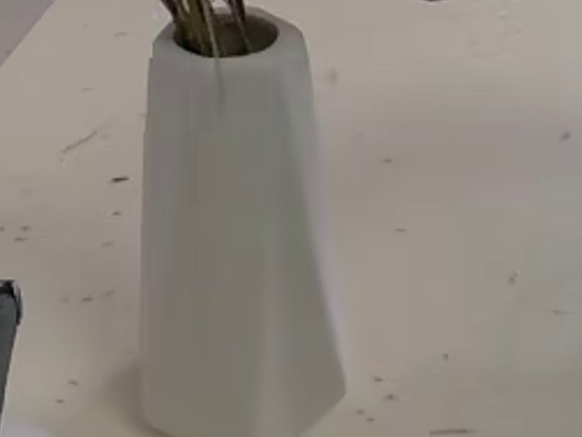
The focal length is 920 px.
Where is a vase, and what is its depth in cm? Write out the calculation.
Pixel: (239, 341)
Edges: (143, 244), (324, 224)
Span in the image = sqrt((324 - 143)^2 + (244 - 224)^2) = 182 px
Real span: about 5.5 cm
Distance from the camera = focal length * real span / span in the image = 920 * 5.5 / 182 = 27.8 cm
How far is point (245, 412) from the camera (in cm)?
29.9
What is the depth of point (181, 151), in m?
0.256
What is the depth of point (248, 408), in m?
0.298
